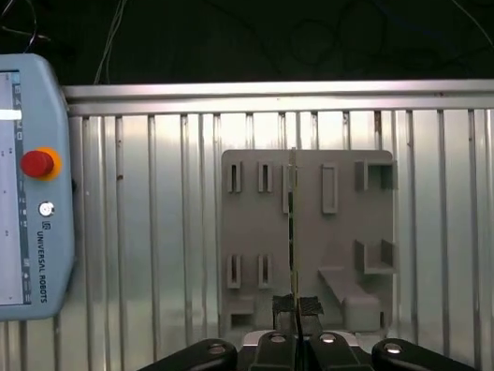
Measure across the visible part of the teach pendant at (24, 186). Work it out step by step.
Actual size ≈ 29.5 cm
Edges: (24, 53), (24, 319)
Size in pixels = 319 − 53 = 266 px
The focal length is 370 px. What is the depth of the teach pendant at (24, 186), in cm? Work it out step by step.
Distance from the camera = focal length × actual size / size in pixels = 370 × 29.5 / 266 = 41.0 cm
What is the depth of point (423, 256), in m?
0.46
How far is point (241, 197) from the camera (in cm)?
44.5
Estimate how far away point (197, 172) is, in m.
0.45
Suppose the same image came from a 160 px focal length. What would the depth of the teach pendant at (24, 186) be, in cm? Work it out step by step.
Distance from the camera = focal length × actual size / size in pixels = 160 × 29.5 / 266 = 17.7 cm
